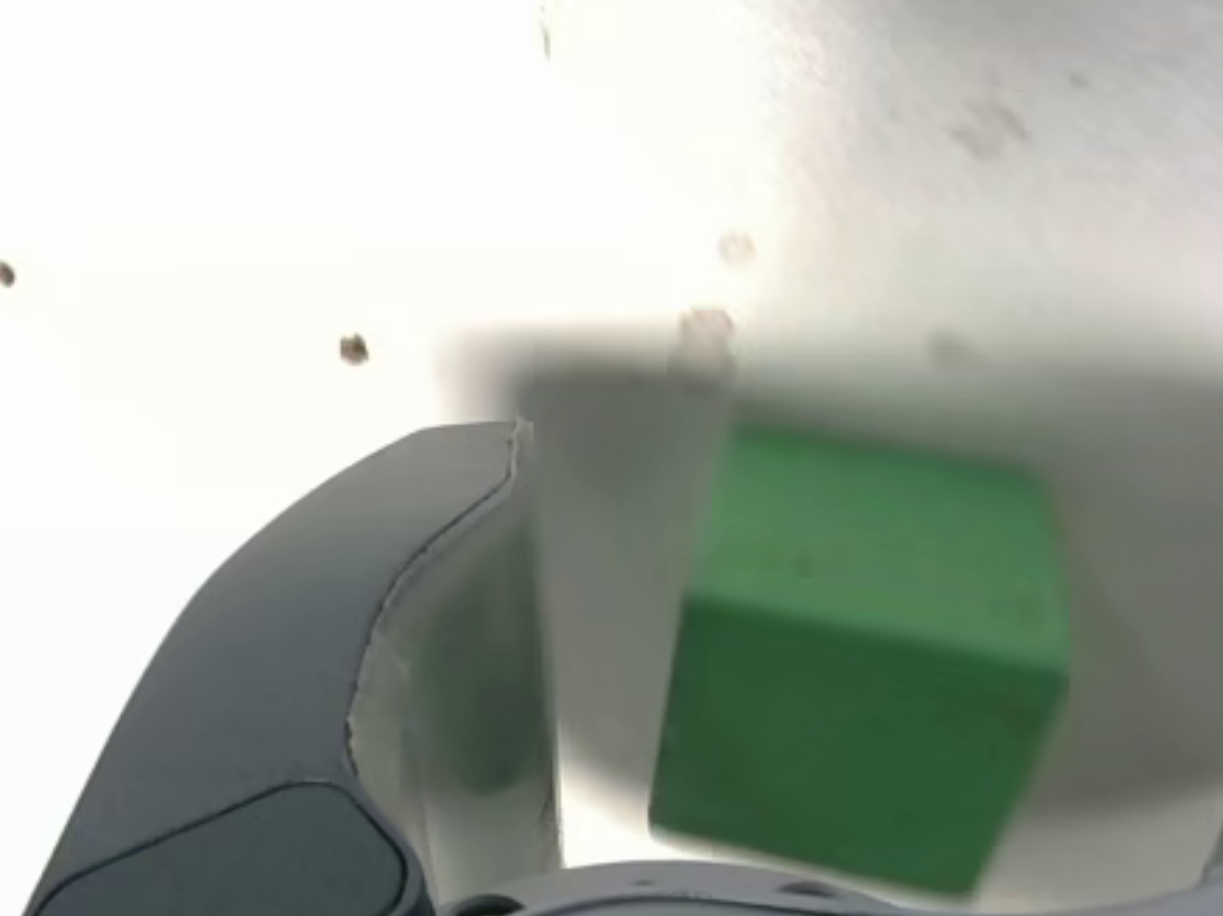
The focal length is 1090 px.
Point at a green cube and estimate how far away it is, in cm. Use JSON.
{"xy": [872, 643], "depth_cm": 11.2}
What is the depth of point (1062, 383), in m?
0.133
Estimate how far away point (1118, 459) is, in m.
0.137
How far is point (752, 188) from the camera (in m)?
0.131
